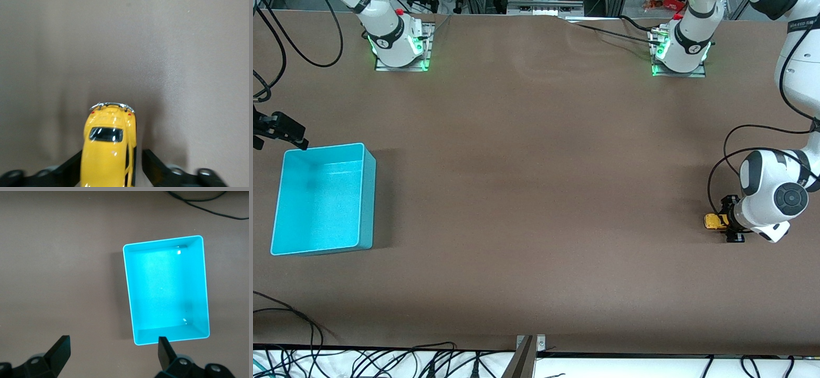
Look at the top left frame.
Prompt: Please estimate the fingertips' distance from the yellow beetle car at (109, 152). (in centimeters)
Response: 6.4 centimeters.

